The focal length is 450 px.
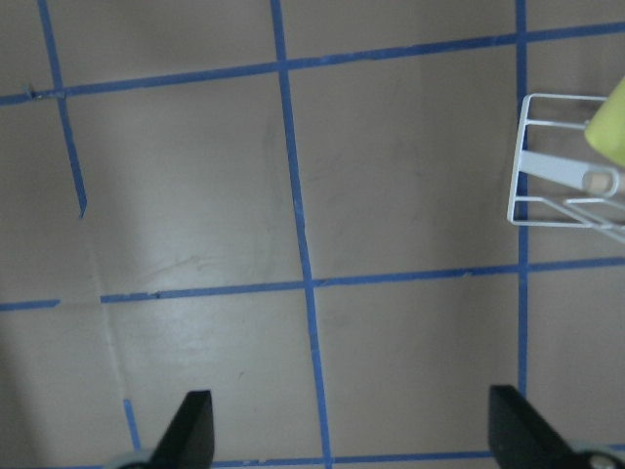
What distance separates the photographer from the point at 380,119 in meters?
0.471

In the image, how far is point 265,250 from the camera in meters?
0.515

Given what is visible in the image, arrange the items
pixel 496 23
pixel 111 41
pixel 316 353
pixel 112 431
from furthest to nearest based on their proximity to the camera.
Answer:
pixel 112 431 → pixel 316 353 → pixel 111 41 → pixel 496 23

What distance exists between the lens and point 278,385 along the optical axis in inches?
21.87

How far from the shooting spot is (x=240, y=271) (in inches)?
20.58

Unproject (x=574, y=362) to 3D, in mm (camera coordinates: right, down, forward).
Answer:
(300, 147, 522)

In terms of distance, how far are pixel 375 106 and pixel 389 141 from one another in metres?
0.039

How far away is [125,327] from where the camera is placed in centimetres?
55.0

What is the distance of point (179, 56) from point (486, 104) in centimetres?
31.9

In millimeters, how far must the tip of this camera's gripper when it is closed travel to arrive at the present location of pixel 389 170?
353

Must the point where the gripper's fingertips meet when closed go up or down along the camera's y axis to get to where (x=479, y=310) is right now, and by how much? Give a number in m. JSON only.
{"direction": "down", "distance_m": 0.028}

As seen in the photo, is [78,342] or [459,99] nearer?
[459,99]

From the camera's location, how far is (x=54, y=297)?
54.7cm

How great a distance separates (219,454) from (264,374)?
134 millimetres

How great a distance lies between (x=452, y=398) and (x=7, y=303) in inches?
21.76

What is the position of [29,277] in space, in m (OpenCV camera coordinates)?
(-0.341, 0.052, 0.543)

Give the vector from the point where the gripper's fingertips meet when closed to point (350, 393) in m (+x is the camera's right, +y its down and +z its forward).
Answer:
(0.031, 0.135, 0.392)

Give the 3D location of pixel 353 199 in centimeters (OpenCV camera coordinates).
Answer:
(4.2, -3.8, 49.4)

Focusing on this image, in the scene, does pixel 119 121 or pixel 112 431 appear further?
pixel 112 431

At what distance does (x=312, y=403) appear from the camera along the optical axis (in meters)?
0.559

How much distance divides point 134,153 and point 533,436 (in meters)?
0.480

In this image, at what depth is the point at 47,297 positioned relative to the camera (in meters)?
0.547

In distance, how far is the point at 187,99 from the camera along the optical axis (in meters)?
0.479

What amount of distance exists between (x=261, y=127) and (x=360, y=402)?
1.131 feet

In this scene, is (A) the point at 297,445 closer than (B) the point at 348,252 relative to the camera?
No

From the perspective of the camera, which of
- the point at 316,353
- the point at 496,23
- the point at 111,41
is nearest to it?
the point at 496,23

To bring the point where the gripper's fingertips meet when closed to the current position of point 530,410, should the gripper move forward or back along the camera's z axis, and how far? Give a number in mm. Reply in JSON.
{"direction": "back", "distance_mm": 34}
